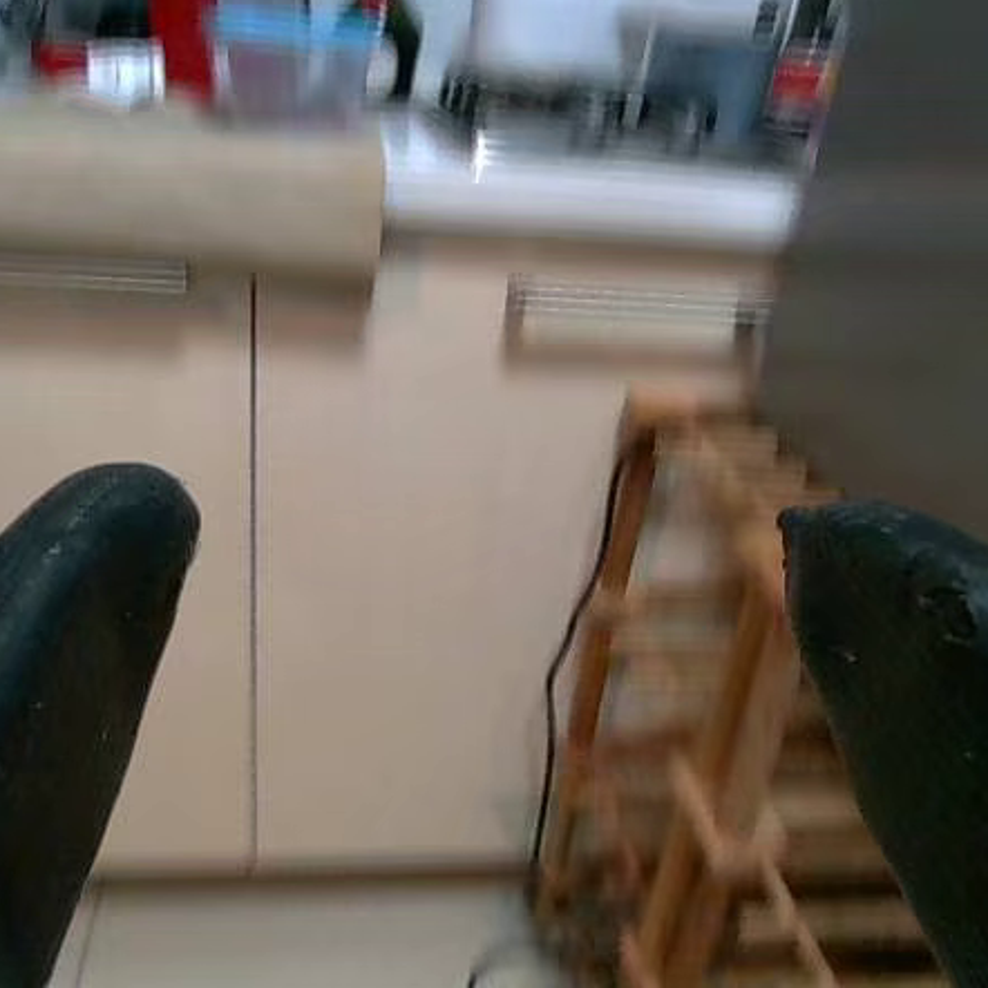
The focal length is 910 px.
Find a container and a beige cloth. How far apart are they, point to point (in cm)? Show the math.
Container: at (318, 61), depth ~ 66.2 cm
Beige cloth: at (36, 177), depth ~ 59.2 cm
Difference in the image plane ~ 20.7 cm
Depth difference = 66.2 - 59.2 = 7.0 cm
Total distance = sqrt(difference in the image plane**2 + depth difference**2) = sqrt(20.7**2 + 7.0**2) = 21.9 cm
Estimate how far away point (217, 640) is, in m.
0.785
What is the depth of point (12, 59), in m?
1.048
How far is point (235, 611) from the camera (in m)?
0.773
